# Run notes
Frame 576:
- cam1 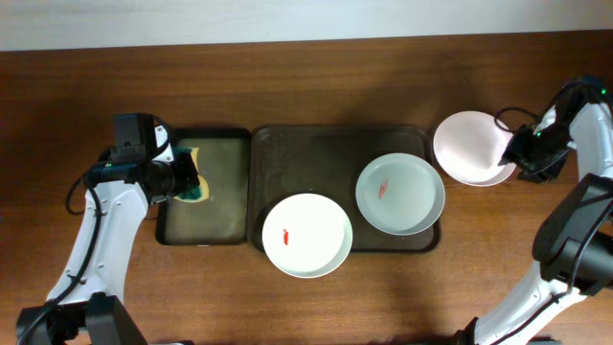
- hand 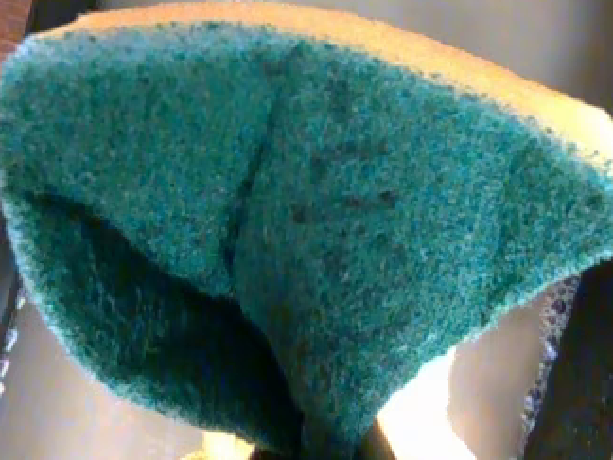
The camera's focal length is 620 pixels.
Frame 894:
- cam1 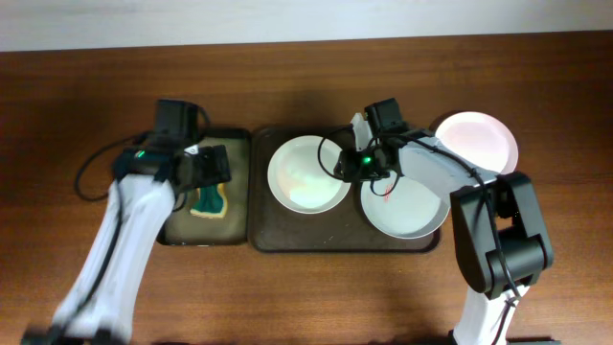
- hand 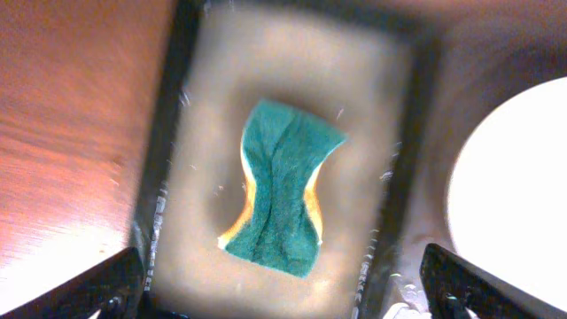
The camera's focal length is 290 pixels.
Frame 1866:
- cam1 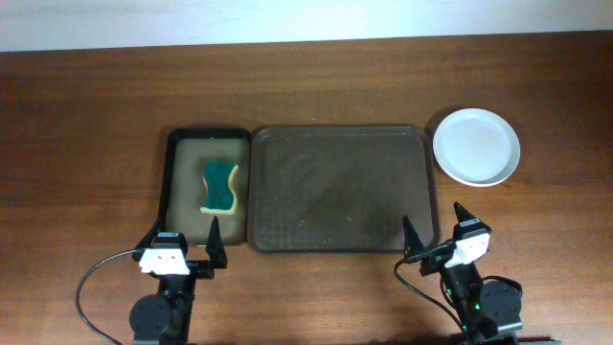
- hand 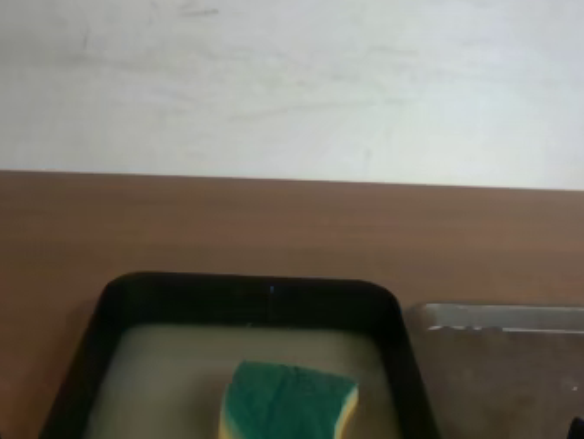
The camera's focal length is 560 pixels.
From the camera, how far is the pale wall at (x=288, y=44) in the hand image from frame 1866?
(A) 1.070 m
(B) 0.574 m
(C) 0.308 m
B
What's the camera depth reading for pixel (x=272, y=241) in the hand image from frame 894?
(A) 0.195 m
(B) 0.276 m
A
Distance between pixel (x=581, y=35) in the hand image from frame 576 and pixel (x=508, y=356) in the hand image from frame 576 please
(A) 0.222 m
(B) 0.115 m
B
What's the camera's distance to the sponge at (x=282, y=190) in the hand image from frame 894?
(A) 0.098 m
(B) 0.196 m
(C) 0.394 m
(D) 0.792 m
B
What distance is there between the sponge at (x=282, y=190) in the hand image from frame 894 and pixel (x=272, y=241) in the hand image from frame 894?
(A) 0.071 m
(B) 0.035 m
B
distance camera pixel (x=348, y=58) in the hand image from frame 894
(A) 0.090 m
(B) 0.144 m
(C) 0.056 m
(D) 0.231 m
D
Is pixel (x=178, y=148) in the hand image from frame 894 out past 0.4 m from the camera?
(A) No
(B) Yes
A
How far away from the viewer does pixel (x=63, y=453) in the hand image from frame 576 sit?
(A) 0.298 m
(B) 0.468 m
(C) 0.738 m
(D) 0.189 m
D
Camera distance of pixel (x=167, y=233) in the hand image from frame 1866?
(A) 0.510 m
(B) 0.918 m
A
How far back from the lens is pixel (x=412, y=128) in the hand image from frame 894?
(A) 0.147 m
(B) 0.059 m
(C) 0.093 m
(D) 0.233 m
D
